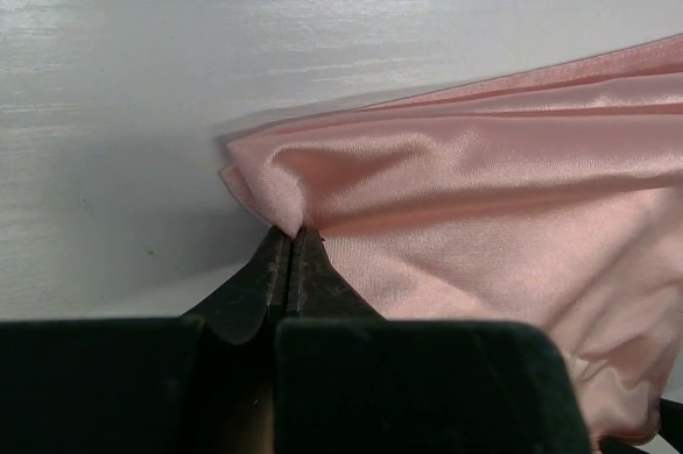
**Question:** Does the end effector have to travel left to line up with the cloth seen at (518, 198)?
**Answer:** no

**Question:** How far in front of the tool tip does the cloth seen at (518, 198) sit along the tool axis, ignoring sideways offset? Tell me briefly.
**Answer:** Something like 2.4 centimetres.

